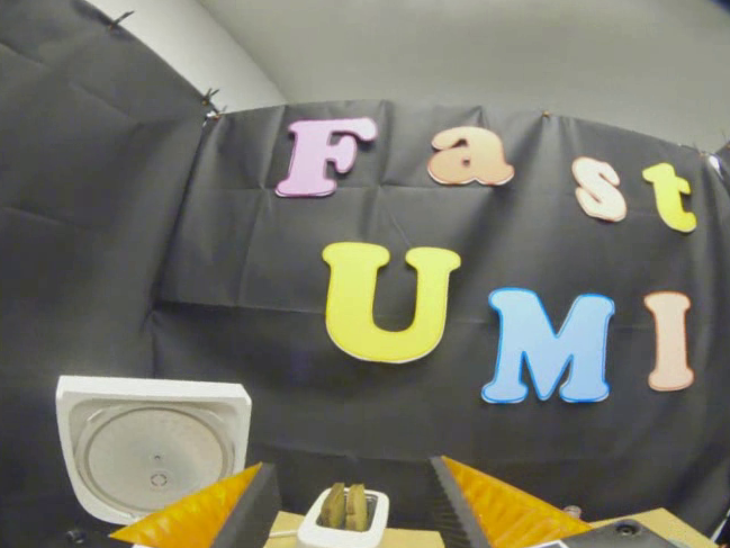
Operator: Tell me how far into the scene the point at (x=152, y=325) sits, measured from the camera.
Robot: 92cm
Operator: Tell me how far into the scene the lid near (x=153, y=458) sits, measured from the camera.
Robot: 34cm
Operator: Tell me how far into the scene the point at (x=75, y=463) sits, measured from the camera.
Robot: 26cm
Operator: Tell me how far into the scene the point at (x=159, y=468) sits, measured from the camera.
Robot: 35cm
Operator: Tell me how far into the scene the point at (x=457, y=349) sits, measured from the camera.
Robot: 85cm
